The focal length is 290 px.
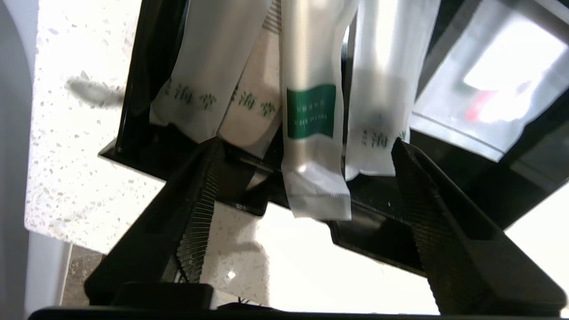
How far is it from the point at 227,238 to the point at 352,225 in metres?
0.106

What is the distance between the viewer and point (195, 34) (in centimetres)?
14.3

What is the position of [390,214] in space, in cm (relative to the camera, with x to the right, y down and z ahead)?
(7.2, 3.7, 19.5)

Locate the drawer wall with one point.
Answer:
[400, 240]

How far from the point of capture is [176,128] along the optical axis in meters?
0.160

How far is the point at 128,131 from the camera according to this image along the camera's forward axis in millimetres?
139

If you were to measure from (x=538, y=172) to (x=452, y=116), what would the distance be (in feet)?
0.174

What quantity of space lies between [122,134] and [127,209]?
0.339ft

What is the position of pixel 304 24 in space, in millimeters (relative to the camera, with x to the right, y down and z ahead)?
(9, -60, 128)

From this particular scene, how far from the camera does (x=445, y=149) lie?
17.5 cm

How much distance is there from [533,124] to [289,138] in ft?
0.435

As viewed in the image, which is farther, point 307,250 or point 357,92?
point 307,250

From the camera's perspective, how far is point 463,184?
182mm

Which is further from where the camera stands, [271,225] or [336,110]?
[271,225]

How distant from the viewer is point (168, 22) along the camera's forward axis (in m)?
0.136

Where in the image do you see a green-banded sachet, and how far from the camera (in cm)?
(311, 111), 14.6 cm

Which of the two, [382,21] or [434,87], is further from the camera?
[434,87]

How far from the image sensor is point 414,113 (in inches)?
6.08

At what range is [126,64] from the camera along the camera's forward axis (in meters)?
0.164
